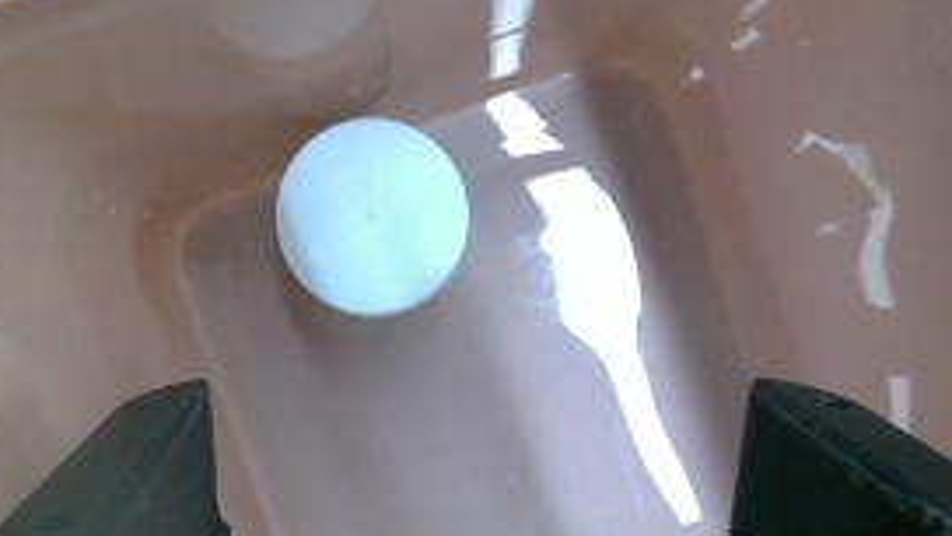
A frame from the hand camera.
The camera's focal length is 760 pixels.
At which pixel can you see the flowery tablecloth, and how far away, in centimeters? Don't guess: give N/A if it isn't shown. N/A
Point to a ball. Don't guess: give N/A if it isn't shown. (x=372, y=215)
